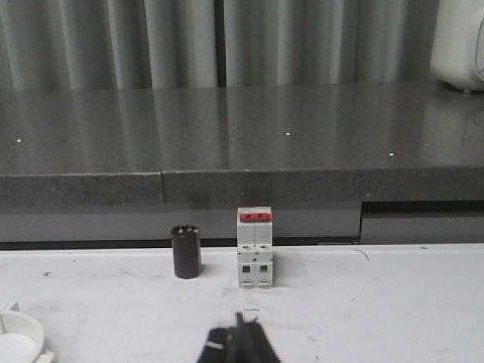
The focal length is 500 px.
Input: How far does the camera sit from the white red-topped circuit breaker in mm? Format: JSON
Output: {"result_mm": 491}
Input: Compute the real length of the dark cylinder. In mm, please. Format: JSON
Output: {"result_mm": 57}
Input: Test: the dark cylinder width greater than 10 mm? Format: JSON
Output: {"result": true}
Input: How far does the white red-topped circuit breaker at (255, 258) sit from the dark cylinder at (186, 236) in mm? Format: JSON
Output: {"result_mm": 76}
